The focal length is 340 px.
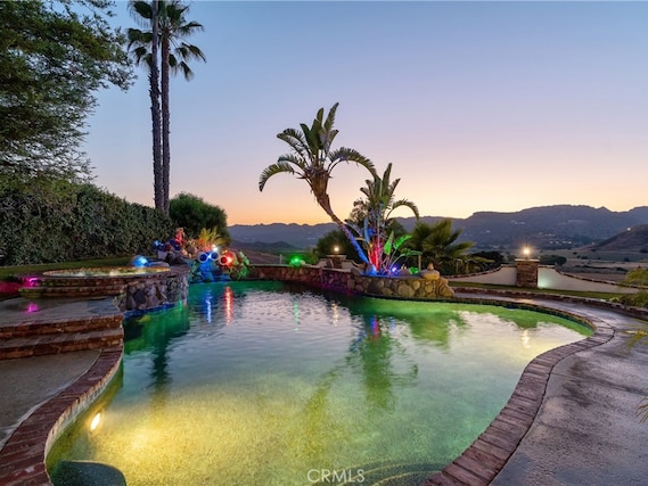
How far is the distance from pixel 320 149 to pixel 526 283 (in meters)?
10.3

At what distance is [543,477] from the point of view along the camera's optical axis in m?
2.28

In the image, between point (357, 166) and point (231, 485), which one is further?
point (357, 166)

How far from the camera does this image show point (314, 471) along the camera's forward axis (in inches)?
121

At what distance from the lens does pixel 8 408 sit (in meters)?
3.56

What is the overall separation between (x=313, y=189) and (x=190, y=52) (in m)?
14.7

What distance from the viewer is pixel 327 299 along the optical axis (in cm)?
1279

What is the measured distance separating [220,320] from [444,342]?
5.79 meters

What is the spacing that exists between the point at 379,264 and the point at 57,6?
1193 centimetres

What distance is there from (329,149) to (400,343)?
10310 millimetres

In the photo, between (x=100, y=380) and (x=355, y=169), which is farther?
(x=355, y=169)

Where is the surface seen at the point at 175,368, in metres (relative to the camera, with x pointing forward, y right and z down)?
(5.87, -2.51, 2.13)

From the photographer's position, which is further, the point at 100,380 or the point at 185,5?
the point at 185,5

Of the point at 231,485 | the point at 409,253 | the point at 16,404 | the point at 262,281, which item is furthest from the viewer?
the point at 262,281

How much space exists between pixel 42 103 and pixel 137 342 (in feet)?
17.4

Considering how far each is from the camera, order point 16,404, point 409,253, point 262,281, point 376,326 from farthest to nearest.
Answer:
point 262,281 → point 409,253 → point 376,326 → point 16,404

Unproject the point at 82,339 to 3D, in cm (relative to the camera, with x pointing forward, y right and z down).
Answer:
(563, -389, 156)

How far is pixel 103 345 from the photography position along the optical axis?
18.8 ft

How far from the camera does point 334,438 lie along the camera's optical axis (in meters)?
3.63

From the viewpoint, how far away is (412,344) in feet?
23.1

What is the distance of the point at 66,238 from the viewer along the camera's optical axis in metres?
15.0

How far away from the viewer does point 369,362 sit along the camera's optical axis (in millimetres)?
6057

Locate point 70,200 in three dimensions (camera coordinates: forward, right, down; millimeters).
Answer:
(14666, -10644, -1776)
